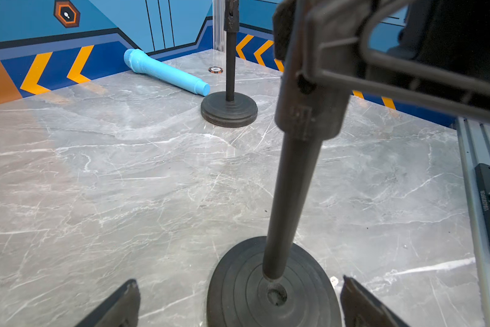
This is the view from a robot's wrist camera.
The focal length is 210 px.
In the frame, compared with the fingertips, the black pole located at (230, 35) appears higher.
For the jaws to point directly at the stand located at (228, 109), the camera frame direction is up.
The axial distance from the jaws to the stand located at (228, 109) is 12.8 in.
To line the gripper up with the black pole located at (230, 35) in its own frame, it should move 0.7 in left and 4.8 in up.
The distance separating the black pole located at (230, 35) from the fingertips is 13.5 in.
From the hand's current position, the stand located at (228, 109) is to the left.
